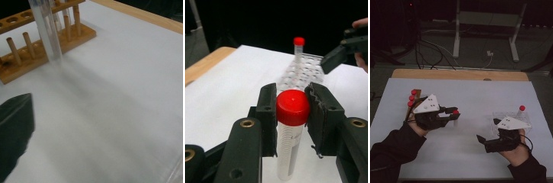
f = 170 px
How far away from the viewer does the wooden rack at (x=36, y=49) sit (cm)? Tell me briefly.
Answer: It's about 36.1 centimeters away.
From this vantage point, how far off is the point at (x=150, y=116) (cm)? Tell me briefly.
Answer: About 25.7 centimeters.
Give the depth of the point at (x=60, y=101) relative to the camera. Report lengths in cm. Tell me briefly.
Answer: That's 28.6 centimeters.
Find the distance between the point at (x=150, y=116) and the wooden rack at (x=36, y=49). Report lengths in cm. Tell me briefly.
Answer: Roughly 26.9 centimeters.
